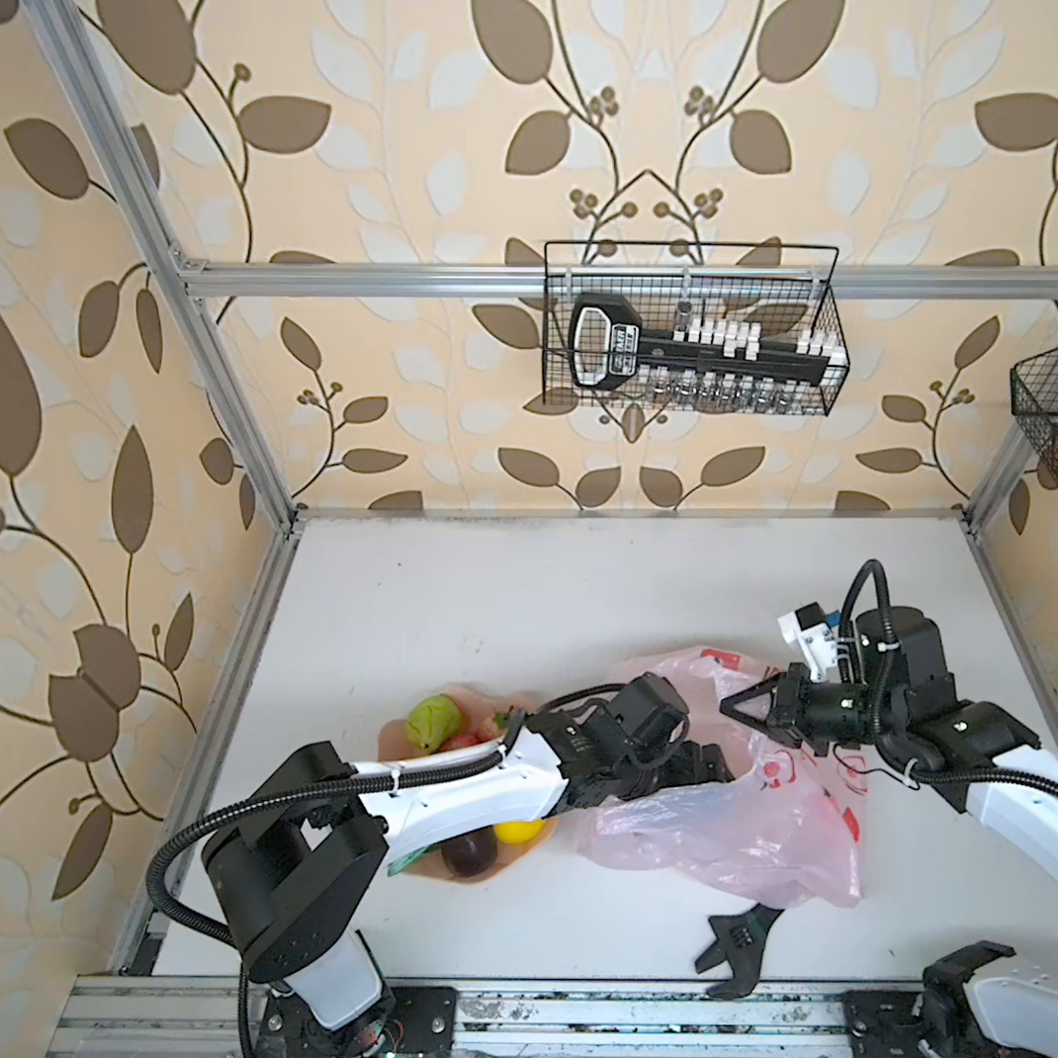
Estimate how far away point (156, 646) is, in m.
0.931
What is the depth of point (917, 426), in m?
1.123
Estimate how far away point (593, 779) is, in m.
0.619
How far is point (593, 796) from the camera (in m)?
0.633
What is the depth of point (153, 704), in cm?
92.1
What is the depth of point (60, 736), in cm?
75.7
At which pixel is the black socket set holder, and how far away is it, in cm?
(610, 347), 85.6 cm
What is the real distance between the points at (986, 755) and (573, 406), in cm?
75.6
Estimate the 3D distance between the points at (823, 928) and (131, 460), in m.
0.975
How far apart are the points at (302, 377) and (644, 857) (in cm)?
81.5
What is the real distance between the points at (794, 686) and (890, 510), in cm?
70.3
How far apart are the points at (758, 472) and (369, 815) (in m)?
0.905
